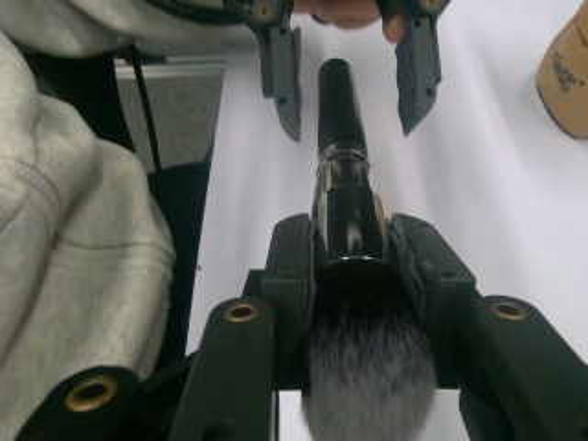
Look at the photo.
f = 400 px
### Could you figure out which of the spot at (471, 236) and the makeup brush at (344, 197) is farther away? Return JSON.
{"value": "spot at (471, 236)"}

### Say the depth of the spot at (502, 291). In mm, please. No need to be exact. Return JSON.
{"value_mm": 220}

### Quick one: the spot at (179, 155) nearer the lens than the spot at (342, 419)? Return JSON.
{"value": false}

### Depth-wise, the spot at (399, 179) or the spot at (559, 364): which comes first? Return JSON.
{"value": "spot at (559, 364)"}

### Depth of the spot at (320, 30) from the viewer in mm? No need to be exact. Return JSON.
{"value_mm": 344}

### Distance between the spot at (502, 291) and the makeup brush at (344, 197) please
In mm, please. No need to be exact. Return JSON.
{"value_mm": 167}

